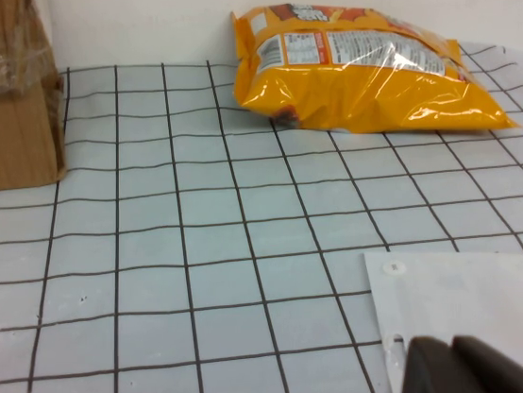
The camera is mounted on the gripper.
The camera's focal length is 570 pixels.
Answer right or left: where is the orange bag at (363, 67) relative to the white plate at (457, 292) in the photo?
Left.
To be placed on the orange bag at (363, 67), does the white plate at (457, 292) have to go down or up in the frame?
Up.
